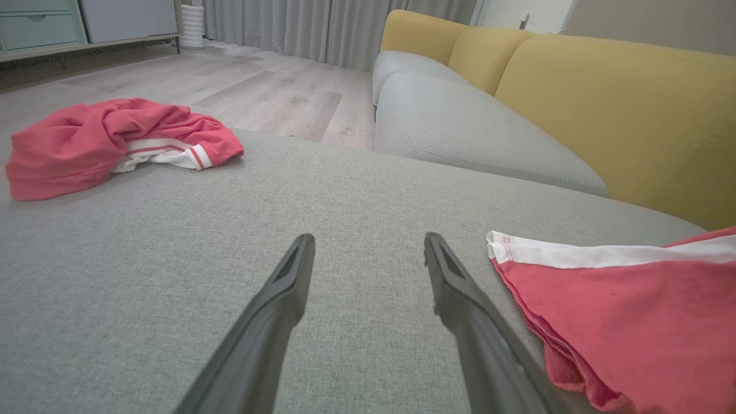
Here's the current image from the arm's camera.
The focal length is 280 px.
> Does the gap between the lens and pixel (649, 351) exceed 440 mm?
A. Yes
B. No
B.
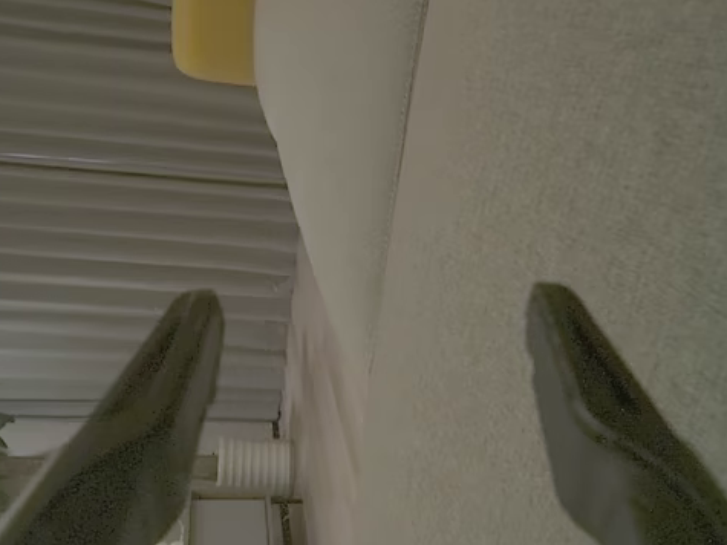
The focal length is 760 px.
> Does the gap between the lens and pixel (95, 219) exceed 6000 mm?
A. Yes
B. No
B.
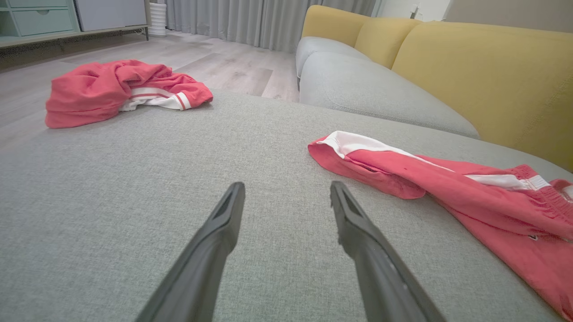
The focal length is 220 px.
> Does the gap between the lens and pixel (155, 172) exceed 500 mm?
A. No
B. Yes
A.
